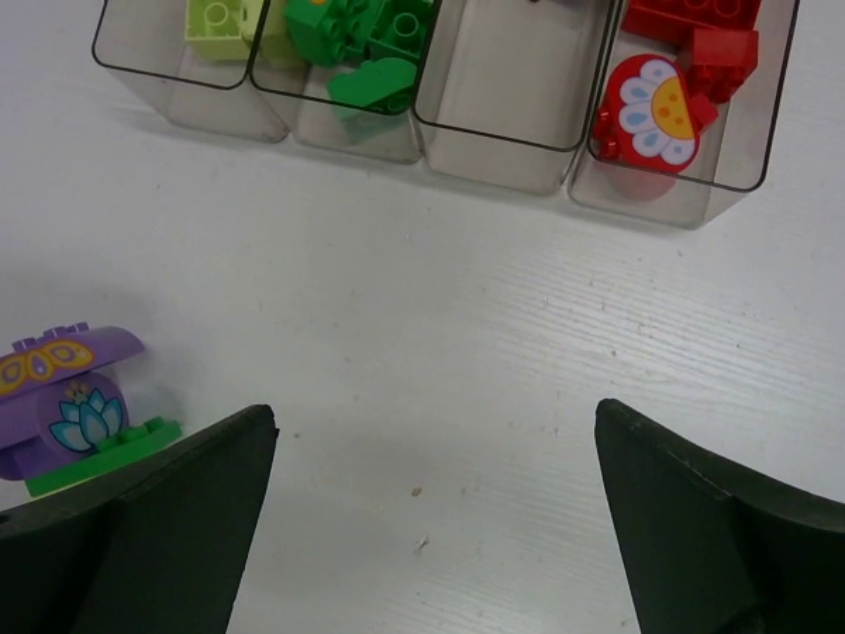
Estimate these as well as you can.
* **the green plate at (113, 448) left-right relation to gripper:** left
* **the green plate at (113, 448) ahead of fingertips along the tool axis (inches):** 1.9
